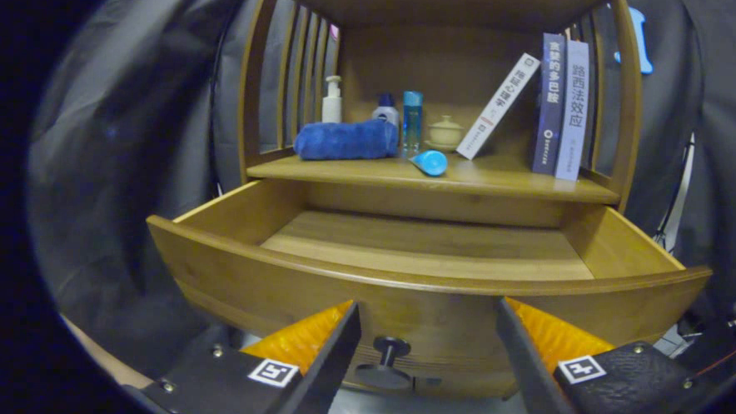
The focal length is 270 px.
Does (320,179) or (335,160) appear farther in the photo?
(335,160)

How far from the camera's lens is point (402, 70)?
58.4cm

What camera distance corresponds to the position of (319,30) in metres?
0.479

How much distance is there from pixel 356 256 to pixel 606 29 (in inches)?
35.87

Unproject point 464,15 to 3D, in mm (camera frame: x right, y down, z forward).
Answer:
(177, -487, 431)

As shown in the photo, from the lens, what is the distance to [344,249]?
0.394 metres

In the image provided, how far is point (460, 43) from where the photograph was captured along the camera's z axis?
514 millimetres

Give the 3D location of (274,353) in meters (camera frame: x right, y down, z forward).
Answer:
(-0.043, 0.067, 0.092)

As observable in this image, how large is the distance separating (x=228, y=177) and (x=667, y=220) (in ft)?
4.848

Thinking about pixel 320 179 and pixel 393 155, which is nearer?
pixel 320 179

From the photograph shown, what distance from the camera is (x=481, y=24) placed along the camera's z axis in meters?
0.463

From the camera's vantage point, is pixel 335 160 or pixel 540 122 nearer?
pixel 540 122

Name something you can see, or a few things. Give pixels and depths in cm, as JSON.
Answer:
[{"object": "drawer", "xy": [426, 256], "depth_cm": 36.6}, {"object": "blue towel", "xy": [345, 139], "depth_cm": 42.8}, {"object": "tabletop", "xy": [494, 180], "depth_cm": 31.9}]

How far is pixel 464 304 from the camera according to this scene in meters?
0.131

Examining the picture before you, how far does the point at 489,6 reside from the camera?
358 millimetres

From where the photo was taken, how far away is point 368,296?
0.145m

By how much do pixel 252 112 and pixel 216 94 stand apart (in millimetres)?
448

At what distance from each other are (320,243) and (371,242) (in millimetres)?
78
